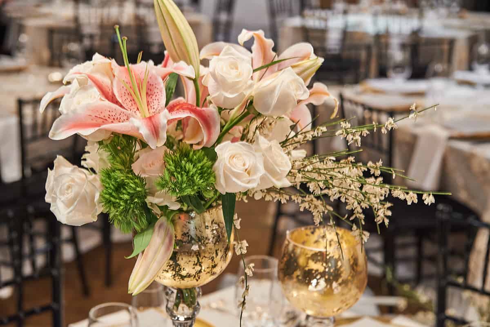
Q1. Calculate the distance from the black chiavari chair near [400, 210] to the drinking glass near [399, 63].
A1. 2.5 feet

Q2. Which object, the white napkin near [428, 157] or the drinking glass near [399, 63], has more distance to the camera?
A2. the drinking glass

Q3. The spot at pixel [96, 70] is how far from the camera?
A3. 6.5 feet

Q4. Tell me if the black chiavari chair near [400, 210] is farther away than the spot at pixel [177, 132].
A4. yes

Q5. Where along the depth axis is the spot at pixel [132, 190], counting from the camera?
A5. 6.4 feet

